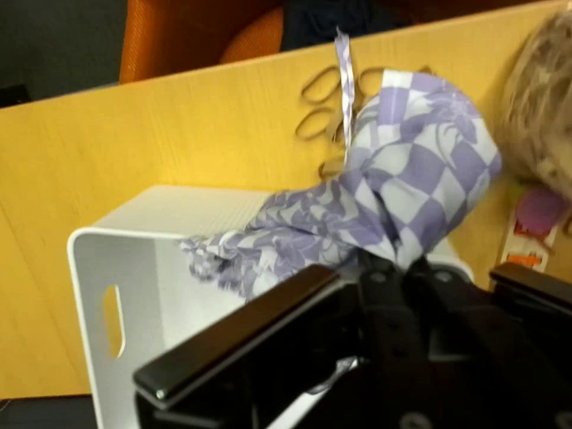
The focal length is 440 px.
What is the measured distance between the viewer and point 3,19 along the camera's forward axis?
131.5 cm

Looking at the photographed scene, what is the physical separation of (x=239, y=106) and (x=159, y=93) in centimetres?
9.6

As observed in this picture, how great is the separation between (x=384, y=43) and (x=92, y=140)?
37.0 centimetres

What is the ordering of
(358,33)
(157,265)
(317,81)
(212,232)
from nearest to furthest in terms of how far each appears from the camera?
(212,232), (317,81), (157,265), (358,33)

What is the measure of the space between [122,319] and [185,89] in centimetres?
28.2

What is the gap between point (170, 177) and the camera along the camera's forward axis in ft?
1.85

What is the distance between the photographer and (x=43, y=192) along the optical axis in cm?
60.5

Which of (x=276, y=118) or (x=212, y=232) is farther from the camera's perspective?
(x=276, y=118)

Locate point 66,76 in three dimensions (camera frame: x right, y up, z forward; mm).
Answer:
(-651, 412, 1353)

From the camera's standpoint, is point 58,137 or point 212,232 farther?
point 58,137

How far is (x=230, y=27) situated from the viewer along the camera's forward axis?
740 mm

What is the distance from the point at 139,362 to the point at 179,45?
451 millimetres

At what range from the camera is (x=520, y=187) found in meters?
0.49

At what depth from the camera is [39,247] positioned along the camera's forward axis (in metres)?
0.64

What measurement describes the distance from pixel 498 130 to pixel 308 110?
0.21m

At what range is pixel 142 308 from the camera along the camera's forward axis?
577mm

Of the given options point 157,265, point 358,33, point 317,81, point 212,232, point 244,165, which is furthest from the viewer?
point 358,33

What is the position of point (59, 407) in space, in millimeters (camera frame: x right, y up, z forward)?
(-375, -321, 754)

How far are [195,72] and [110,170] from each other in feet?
0.57

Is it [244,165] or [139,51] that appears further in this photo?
[139,51]

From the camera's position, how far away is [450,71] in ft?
1.50

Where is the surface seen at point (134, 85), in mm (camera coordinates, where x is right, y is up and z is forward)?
(-176, 151, 526)

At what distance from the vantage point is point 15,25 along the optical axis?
131.6cm
